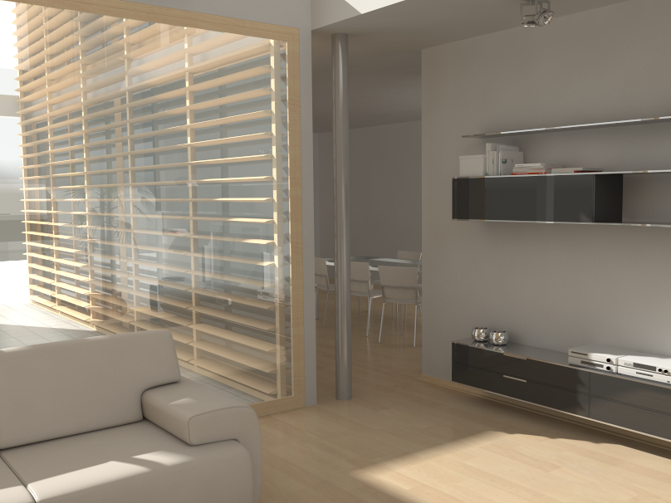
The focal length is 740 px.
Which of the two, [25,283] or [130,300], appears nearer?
[25,283]

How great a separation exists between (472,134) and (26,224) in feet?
9.76

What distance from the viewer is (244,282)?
16.5 feet

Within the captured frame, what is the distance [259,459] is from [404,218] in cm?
870

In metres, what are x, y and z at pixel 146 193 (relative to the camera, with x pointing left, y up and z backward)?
(1.16, 0.35, -4.60)

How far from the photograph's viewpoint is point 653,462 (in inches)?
162

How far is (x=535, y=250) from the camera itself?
5085 mm

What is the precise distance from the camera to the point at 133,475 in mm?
3021

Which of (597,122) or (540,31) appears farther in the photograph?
(540,31)

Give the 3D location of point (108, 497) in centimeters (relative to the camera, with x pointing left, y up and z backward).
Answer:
(89, -97, -294)

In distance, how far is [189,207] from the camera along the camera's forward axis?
188 inches

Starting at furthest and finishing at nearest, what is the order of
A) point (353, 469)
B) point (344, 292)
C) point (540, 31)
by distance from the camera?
point (344, 292) → point (540, 31) → point (353, 469)

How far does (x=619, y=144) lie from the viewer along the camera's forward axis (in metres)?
4.51

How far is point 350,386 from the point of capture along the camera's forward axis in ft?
18.2

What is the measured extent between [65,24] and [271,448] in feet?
9.03

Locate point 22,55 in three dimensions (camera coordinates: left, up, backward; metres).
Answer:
(1.72, 1.08, -4.15)

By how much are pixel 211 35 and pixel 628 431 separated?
3661mm

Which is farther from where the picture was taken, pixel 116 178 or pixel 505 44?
pixel 505 44

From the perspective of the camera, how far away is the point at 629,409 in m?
4.21

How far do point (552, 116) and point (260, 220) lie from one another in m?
2.10

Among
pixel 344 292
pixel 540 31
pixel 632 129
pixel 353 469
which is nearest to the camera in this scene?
pixel 353 469

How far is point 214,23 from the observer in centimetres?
480

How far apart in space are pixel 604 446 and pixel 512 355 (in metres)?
0.84
